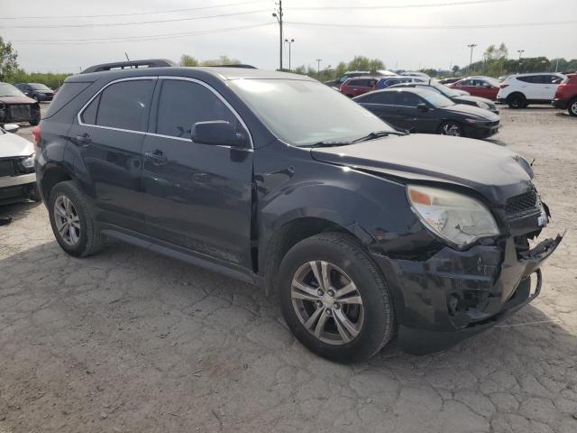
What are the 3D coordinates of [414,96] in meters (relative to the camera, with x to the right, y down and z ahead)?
(3.18, -3.04, 11.50)

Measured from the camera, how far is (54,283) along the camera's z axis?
3.99m

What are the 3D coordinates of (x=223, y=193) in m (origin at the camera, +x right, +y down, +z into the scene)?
(-0.44, -0.16, 3.09)

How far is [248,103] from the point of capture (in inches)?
124

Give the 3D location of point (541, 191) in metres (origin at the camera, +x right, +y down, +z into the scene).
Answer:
(3.70, -0.36, 6.66)

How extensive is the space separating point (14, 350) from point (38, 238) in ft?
8.34

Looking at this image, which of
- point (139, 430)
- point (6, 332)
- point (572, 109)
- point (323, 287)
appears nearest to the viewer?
point (139, 430)

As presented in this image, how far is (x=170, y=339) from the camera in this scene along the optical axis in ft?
10.2

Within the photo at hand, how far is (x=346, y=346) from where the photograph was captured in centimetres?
269

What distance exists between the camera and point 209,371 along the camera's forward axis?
2.76 meters

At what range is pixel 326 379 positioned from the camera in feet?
8.73

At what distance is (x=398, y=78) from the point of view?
21.4 metres

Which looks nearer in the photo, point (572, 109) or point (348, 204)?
point (348, 204)

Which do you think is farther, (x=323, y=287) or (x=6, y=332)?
(x=6, y=332)

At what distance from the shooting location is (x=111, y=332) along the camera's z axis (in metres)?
3.20

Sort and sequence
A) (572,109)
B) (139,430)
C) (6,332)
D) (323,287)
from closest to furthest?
(139,430)
(323,287)
(6,332)
(572,109)

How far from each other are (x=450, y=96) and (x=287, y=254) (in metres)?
13.8

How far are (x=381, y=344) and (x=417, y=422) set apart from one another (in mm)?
443

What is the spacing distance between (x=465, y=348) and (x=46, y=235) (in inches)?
184

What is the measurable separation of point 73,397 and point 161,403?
1.68ft

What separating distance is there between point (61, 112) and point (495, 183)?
13.0 feet

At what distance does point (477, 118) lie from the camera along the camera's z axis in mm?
10906

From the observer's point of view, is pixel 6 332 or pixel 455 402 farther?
pixel 6 332
